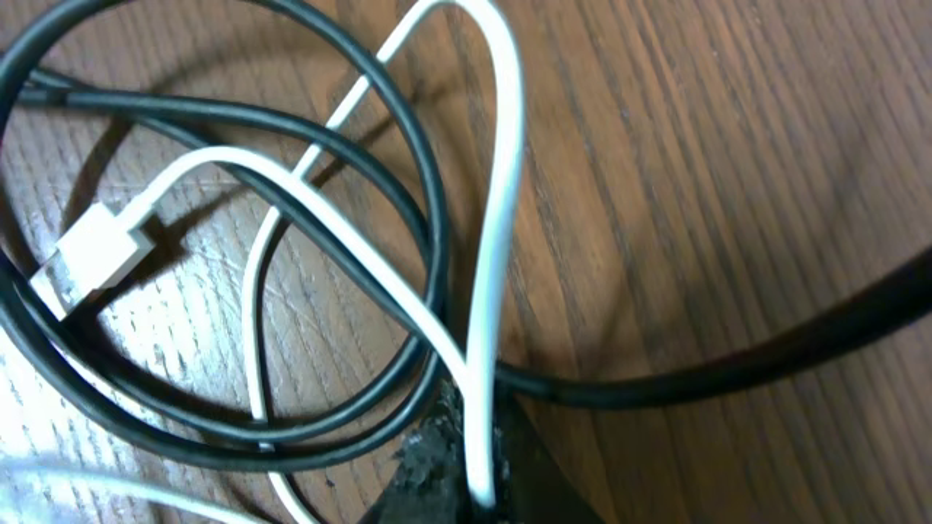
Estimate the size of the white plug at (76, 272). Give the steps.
Actual span ≈ 2.5 cm
Opposite edges: (46, 303), (124, 225)
Span in the image = √((124 − 46)² + (303 − 225)²) = 110 px
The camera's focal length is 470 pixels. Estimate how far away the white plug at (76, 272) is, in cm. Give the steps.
Depth = focal length × actual span / span in the image = 470 × 2.5 / 110 = 10.7 cm
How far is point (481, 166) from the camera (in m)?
0.119
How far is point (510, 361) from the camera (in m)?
0.116
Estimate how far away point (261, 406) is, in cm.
10.8
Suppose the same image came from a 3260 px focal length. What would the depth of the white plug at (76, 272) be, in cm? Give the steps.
Depth = focal length × actual span / span in the image = 3260 × 2.5 / 110 = 74.1 cm
